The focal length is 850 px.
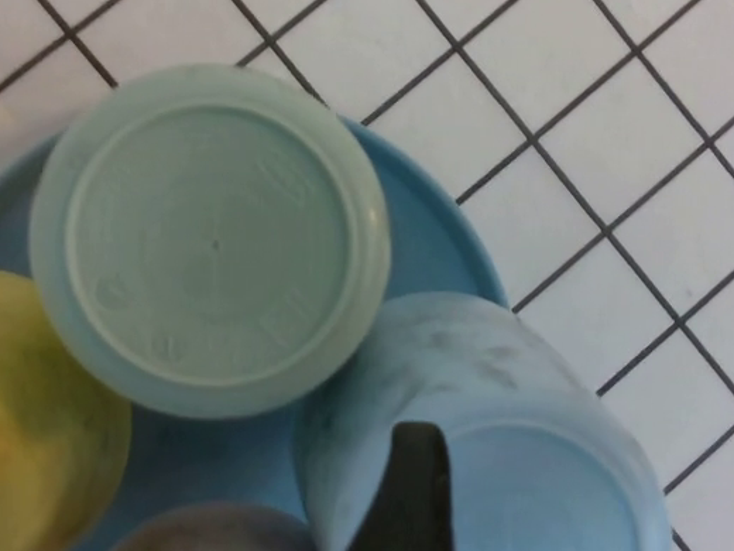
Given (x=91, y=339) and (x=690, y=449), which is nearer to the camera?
(x=91, y=339)

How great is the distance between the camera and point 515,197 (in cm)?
31.2

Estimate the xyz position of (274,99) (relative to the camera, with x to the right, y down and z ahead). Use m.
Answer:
(-0.015, -0.029, 0.140)

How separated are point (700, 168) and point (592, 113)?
0.046 m

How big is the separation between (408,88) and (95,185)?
188mm

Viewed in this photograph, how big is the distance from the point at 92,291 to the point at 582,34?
23.7cm

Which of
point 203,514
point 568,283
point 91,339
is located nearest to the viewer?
point 91,339

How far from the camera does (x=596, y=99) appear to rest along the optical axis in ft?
1.044

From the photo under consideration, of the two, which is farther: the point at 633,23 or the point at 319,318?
the point at 633,23

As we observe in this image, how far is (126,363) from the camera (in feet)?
0.458

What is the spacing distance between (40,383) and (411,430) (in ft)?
0.288

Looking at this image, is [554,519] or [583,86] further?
[583,86]

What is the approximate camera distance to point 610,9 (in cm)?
32.1

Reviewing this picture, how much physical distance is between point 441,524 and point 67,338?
0.264 ft

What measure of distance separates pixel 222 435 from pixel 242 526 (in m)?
0.106

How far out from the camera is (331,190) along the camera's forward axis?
0.143 metres

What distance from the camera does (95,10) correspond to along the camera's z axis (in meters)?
0.295

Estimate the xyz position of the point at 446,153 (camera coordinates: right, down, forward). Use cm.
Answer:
(2.9, -4.4, 30.9)

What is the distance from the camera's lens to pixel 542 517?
0.141m

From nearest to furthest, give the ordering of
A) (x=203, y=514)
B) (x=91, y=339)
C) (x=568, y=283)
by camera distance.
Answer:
(x=91, y=339)
(x=203, y=514)
(x=568, y=283)

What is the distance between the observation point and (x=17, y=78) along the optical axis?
0.289 m

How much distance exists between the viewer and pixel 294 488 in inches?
11.49

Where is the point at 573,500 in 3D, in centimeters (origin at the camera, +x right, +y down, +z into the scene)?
(3.4, 3.7, 14.2)
